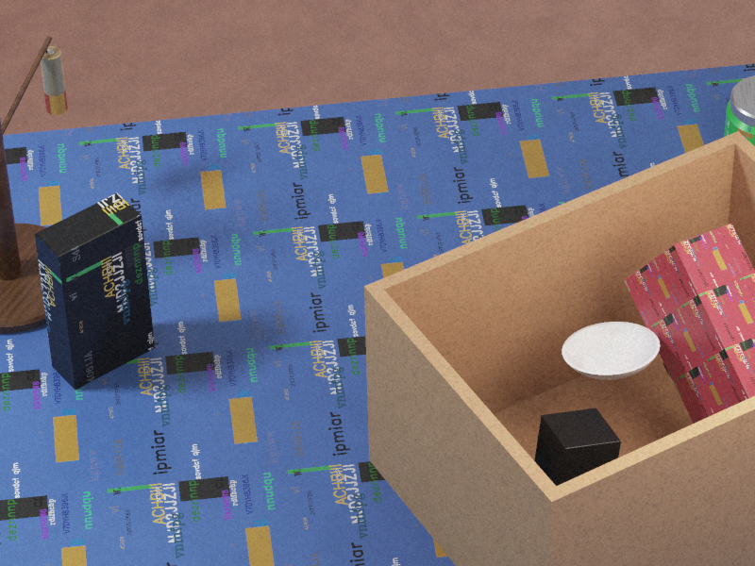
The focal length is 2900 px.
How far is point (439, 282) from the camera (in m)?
2.563
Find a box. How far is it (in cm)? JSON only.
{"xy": [95, 291], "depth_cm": 269.6}
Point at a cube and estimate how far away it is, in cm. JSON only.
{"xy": [574, 443], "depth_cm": 249.2}
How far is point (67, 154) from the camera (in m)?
3.011
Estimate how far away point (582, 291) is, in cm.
267.7
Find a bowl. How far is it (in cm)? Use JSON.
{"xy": [611, 350], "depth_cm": 260.7}
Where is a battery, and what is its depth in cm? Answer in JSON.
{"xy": [54, 81], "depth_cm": 281.1}
